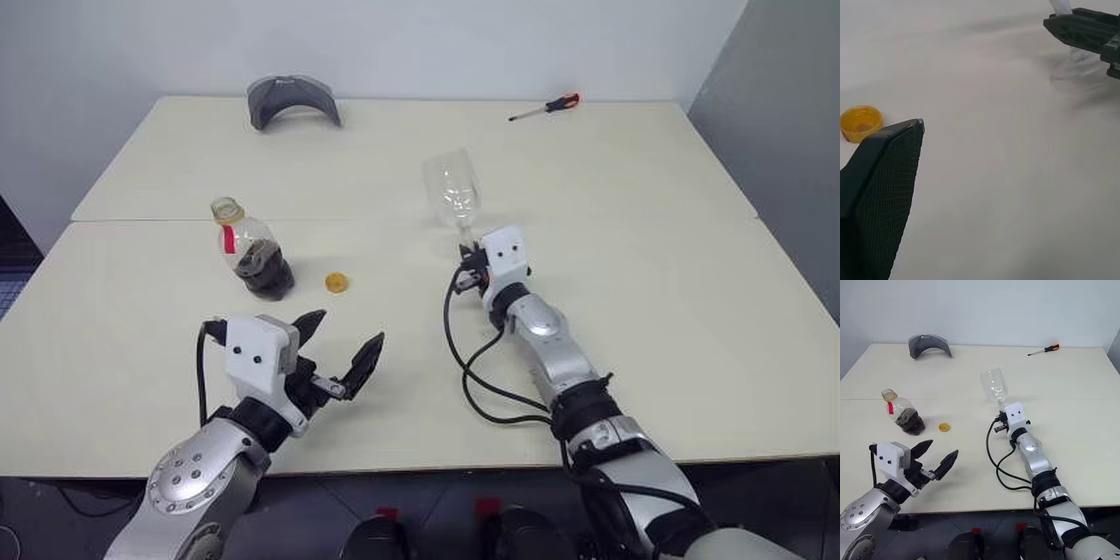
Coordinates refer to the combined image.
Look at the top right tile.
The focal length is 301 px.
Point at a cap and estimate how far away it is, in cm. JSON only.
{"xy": [861, 123], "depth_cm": 25.3}
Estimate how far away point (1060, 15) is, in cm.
27.3
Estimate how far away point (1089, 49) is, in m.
0.262
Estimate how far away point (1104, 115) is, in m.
0.289
